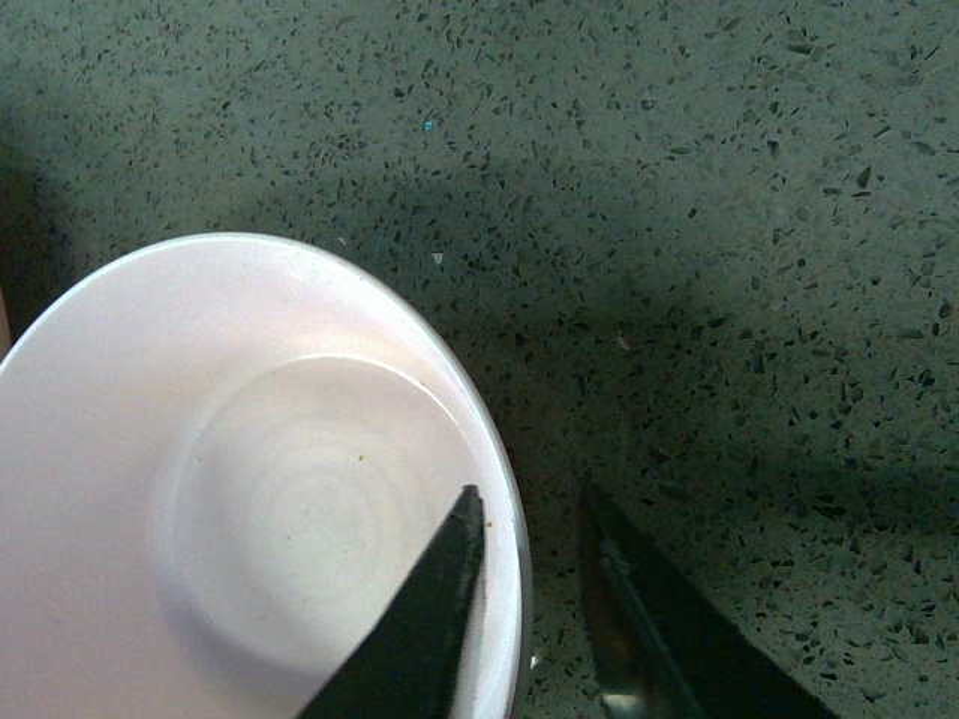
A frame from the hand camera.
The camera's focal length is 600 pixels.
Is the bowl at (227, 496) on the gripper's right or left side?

Left, judging by the image.

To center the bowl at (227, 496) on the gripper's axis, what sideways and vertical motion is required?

You'd move 0.069 m left and 0.030 m down.

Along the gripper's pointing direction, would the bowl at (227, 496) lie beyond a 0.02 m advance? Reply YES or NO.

YES

